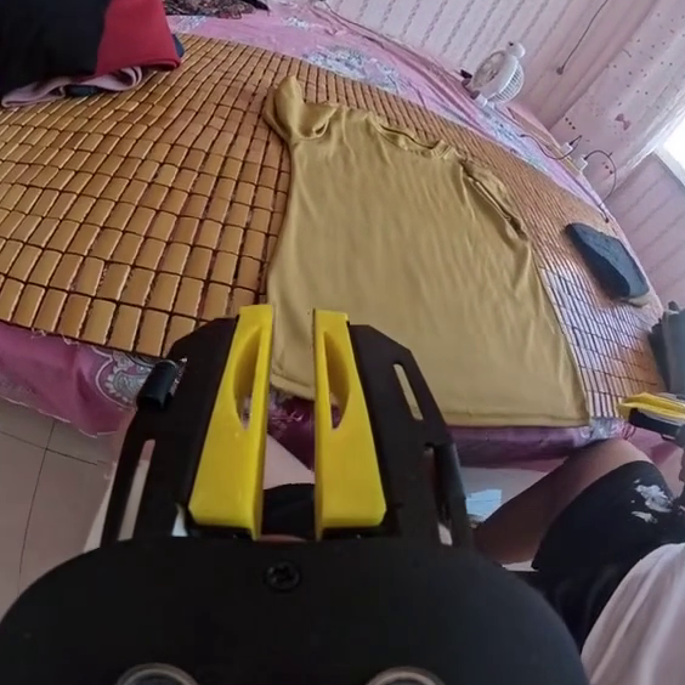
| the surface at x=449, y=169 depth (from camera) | 0.623 m |
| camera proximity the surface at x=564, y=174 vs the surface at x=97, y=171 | The surface at x=97, y=171 |
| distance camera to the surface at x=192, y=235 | 0.306 m |
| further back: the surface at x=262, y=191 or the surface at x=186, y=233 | The surface at x=262, y=191 |
